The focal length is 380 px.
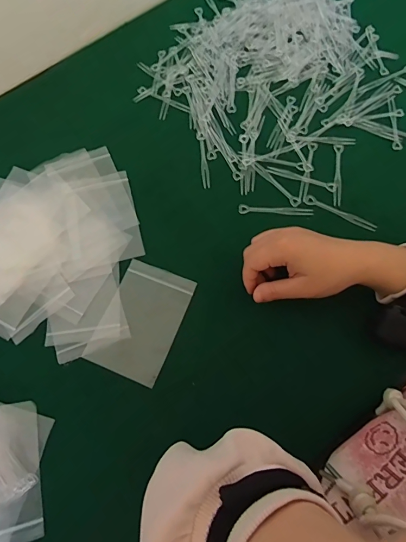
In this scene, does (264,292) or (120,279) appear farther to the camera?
(120,279)

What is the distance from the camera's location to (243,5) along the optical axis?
0.550 m

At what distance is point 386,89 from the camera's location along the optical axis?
498 mm

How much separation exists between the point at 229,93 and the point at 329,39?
0.164 meters

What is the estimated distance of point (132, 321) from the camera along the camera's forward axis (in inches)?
16.21

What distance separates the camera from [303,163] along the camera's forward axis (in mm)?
464

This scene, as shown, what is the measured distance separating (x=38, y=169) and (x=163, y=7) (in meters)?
0.333

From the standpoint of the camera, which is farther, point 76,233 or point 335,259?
point 76,233

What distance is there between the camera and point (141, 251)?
0.435 metres

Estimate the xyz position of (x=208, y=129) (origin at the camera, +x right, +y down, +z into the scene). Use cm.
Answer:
(0.7, -18.5, 49.1)

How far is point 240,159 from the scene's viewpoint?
473mm

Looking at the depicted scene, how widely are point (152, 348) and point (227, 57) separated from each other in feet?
1.343

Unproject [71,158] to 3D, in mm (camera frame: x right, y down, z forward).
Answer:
(-168, -143, 479)

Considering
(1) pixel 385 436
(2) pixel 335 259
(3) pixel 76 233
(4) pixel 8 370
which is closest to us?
(1) pixel 385 436

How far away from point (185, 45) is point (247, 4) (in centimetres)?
11.3

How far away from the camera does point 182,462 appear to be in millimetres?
245

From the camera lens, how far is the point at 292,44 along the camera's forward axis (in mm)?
522

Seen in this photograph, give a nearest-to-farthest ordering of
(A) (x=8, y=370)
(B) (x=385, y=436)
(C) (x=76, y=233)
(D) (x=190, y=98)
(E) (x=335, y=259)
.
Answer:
(B) (x=385, y=436) < (E) (x=335, y=259) < (A) (x=8, y=370) < (C) (x=76, y=233) < (D) (x=190, y=98)

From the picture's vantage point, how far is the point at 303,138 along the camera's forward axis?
1.567ft

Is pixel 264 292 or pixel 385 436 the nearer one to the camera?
pixel 385 436

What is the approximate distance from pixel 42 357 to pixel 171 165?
272mm

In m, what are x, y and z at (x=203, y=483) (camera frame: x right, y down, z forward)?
(0.000, 0.123, 0.218)

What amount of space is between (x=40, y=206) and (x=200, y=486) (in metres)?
0.363
